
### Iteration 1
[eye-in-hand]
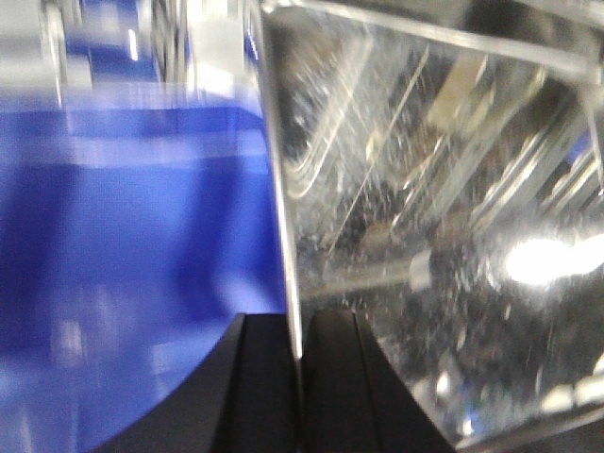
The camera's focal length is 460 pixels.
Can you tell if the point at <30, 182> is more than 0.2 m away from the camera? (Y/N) Y.
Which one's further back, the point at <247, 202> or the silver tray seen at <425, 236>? The point at <247, 202> is the farther one.
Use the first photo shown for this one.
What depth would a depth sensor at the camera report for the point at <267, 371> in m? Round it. It's about 0.08 m away.
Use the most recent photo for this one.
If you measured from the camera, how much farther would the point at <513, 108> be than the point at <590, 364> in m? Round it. It's 0.07 m deeper.

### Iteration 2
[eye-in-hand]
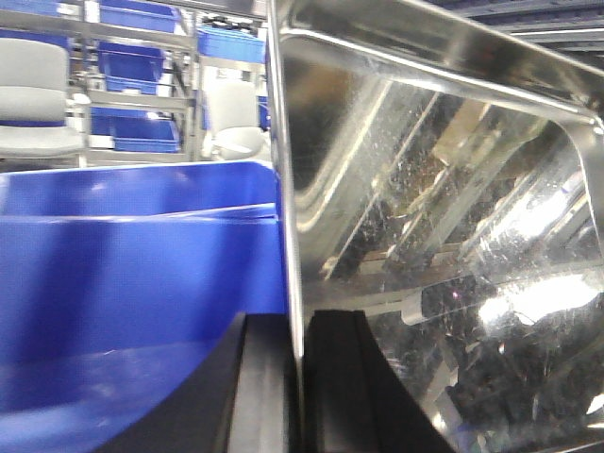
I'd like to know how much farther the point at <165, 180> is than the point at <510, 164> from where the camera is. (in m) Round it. My estimate is 0.55 m.
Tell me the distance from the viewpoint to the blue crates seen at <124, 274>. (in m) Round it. 0.52 m from the camera.
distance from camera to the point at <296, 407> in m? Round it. About 0.09 m.
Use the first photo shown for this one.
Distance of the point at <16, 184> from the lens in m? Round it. It's 0.44 m away.
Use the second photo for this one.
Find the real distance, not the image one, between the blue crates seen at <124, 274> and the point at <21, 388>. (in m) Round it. Close to 0.15 m.

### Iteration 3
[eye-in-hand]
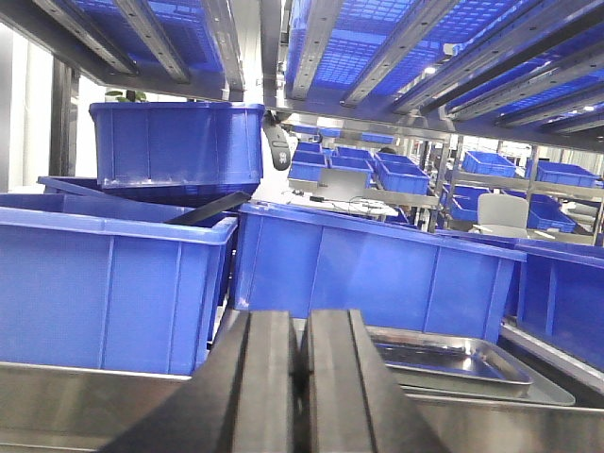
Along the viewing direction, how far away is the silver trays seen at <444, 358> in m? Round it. About 0.70 m.
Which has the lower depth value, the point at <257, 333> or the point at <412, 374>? The point at <257, 333>, it seems.
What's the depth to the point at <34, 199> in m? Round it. Roughly 0.81 m from the viewpoint.
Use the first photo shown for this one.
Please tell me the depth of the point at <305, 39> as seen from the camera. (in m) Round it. About 0.22 m.

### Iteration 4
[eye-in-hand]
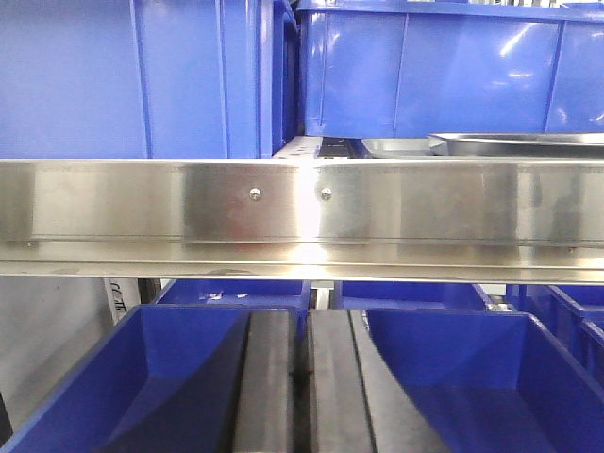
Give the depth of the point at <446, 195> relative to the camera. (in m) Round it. I'd say 0.35 m.
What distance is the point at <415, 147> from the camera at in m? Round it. 0.51 m.
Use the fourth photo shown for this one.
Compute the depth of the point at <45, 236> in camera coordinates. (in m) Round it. Looks like 0.37 m.
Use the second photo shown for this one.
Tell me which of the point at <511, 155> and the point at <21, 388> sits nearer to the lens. The point at <511, 155> is closest.
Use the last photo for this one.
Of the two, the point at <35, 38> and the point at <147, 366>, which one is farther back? The point at <147, 366> is the farther one.
